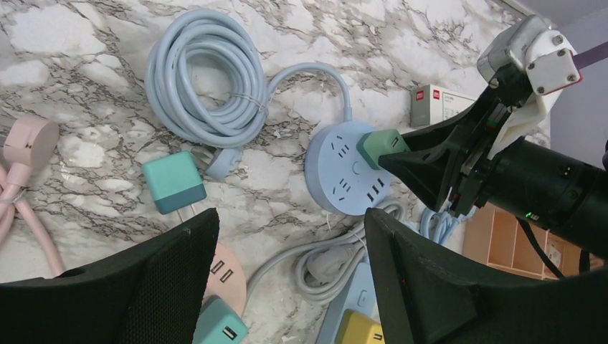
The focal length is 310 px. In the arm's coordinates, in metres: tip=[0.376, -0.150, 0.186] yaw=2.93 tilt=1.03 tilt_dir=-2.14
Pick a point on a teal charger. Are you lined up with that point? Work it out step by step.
Teal charger: at (171, 175)
Where the gripper would land if lowered straight down: (206, 204)
Offset right in the picture: about -0.035 m
Offset up in the picture: about 0.025 m
Picture right, in the arm's axes = (cos(yaw), sin(yaw)) = (cos(2.93), sin(2.93)) = (-0.978, 0.210)
Picture up, in the arm's axes = (-sin(yaw), cos(yaw)) = (-0.210, -0.978)
Move = offset right * picture right + offset up * picture up = -0.035 * (-0.978, 0.210) + 0.025 * (-0.210, -0.978) = (0.029, -0.032) m
Target = tip + move = (0.376, -0.150) + (0.029, -0.032) = (0.405, -0.182) m
Distance to move = sqrt(0.029^2 + (-0.032)^2) = 0.043 m
Lined up (within 0.02 m)? 0.043 >= 0.02, so no
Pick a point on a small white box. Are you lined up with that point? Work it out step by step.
Small white box: at (437, 103)
Where the gripper would land if lowered straight down: (206, 204)
Offset right in the picture: about 0.295 m
Offset up in the picture: about 0.133 m
Picture right, in the arm's axes = (cos(yaw), sin(yaw)) = (cos(2.93), sin(2.93)) = (-0.978, 0.210)
Picture up, in the arm's axes = (-sin(yaw), cos(yaw)) = (-0.210, -0.978)
Move = offset right * picture right + offset up * picture up = 0.295 * (-0.978, 0.210) + 0.133 * (-0.210, -0.978) = (-0.316, -0.068) m
Target = tip + move = (0.376, -0.150) + (-0.316, -0.068) = (0.060, -0.218) m
Distance to move = sqrt((-0.316)^2 + (-0.068)^2) = 0.323 m
Lined up (within 0.02 m)? 0.323 >= 0.02, so no
